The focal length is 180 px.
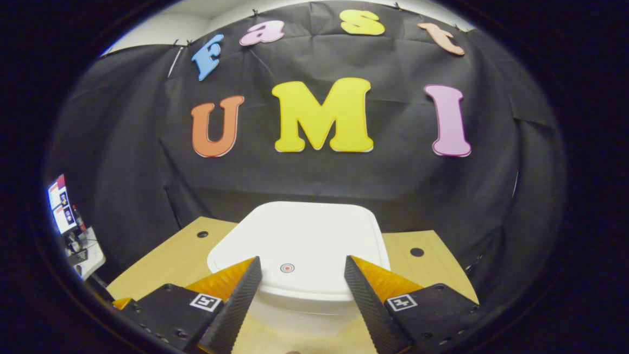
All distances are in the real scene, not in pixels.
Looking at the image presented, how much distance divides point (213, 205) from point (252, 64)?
781 mm

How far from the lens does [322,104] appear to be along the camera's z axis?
1.886 feet

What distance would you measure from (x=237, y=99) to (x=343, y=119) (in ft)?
1.491

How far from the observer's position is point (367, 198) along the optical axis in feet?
2.005

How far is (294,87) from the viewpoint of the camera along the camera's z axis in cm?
57.6

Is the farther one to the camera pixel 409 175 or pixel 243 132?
pixel 243 132

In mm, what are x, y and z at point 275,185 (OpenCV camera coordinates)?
(-154, 39, 667)

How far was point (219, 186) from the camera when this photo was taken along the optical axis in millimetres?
708

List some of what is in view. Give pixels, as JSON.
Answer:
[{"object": "flat white lid", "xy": [304, 229]}]

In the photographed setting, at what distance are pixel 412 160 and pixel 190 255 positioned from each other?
0.904 m

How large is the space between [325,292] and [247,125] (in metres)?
0.685

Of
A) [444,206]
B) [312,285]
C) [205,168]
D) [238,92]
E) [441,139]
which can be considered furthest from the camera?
[205,168]

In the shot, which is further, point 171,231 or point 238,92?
point 171,231

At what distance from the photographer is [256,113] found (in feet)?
2.044

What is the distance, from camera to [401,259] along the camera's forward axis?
0.474 m

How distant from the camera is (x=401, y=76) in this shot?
48.4 centimetres

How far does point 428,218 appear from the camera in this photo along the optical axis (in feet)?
1.918

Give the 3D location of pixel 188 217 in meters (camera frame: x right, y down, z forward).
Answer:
(-0.746, 0.261, 0.805)
